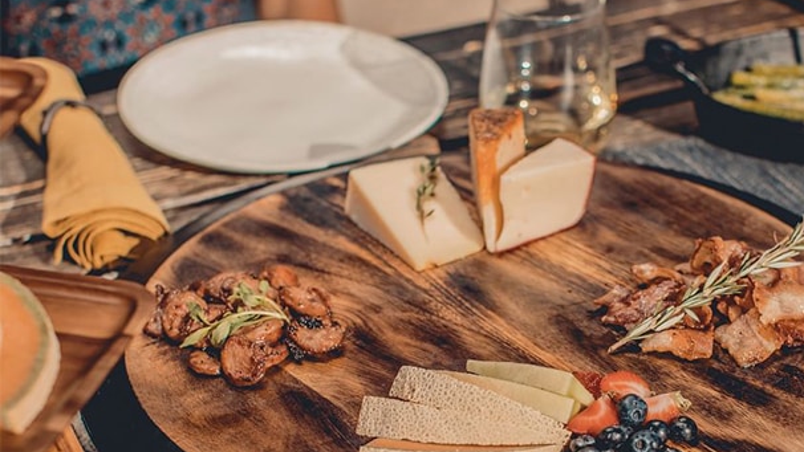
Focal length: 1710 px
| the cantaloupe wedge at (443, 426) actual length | 0.4 feet. |
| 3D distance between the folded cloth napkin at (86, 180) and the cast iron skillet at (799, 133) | 1.9 feet. |
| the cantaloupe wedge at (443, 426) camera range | 3.4 feet. |
